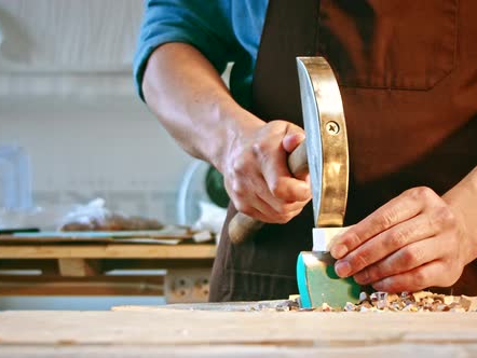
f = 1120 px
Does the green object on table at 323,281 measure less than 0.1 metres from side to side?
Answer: Yes.
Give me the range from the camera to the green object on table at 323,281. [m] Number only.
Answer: 1.2
